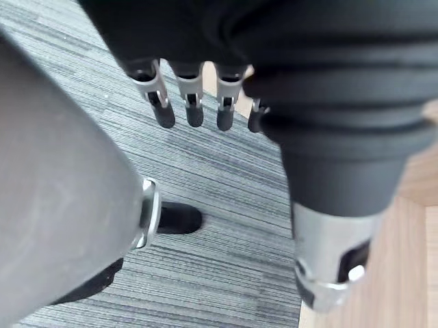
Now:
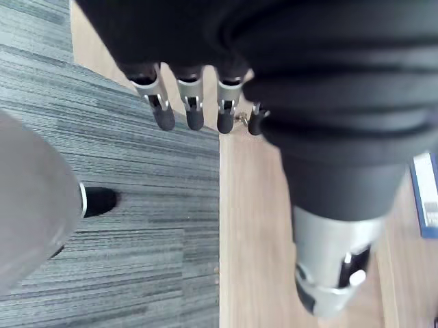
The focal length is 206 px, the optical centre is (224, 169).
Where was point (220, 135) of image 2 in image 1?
hidden
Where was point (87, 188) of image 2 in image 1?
[179, 203]
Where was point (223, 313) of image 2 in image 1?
out of view
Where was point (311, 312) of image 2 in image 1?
on the gripper
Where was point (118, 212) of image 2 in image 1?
[200, 235]
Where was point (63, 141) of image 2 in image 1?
[169, 154]
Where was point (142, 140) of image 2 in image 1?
[236, 164]
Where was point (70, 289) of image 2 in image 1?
[137, 309]
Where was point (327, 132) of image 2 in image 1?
on the gripper
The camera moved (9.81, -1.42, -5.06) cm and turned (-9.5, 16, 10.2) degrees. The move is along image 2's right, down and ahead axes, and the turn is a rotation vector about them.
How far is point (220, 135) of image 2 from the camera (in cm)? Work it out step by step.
Same point in image 1: hidden, so can't triangulate
Depth by eye ~ 69.7 cm
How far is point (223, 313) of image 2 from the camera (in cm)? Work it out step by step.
Same point in image 1: out of view, so can't triangulate
Depth by eye ~ 60.0 cm
